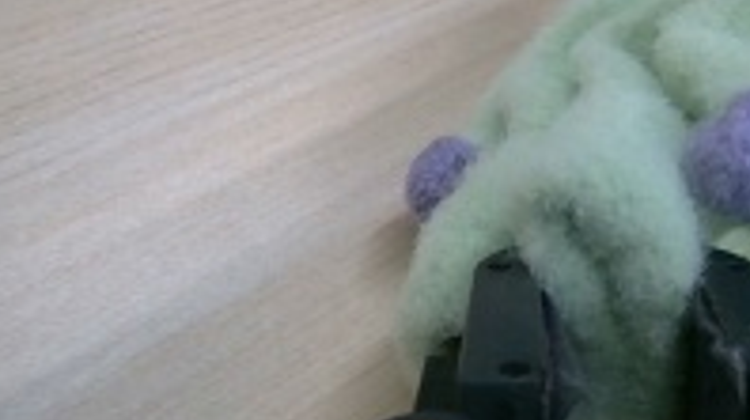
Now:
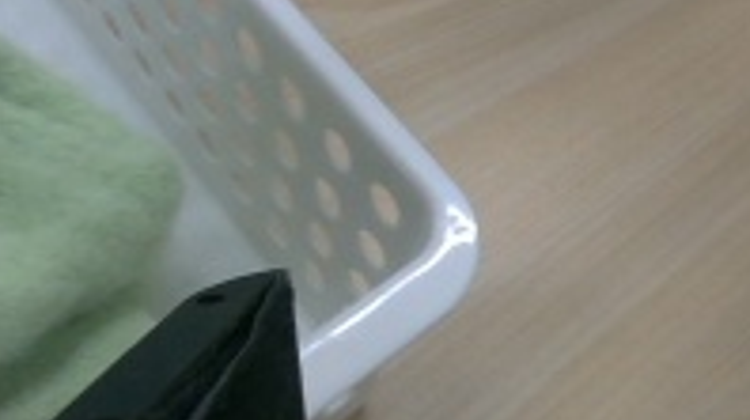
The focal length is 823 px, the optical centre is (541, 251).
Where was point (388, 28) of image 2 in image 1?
out of view
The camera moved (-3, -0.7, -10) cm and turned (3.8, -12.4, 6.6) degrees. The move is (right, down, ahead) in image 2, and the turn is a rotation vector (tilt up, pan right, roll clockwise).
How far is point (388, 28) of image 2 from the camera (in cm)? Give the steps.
Same point in image 1: out of view, so can't triangulate
Depth by eye ≈ 27.5 cm
